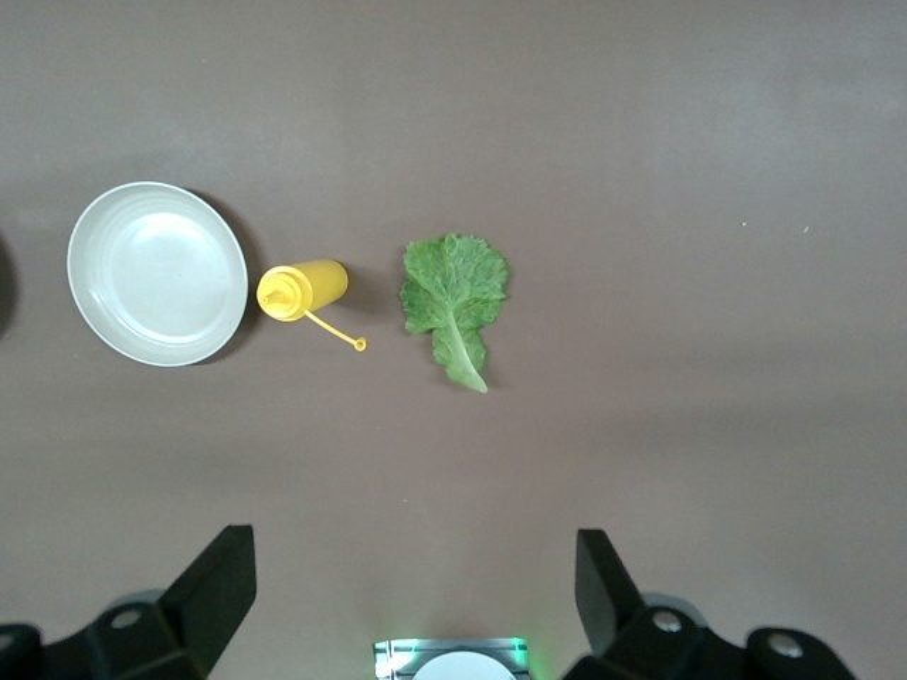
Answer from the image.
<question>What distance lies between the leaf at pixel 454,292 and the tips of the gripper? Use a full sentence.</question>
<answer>Measured at the fingertips, my distance to the leaf at pixel 454,292 is 43.1cm.</answer>
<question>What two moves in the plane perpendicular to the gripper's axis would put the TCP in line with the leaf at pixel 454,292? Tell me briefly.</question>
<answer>Shift 1.2cm to the right and 6.3cm up.</answer>
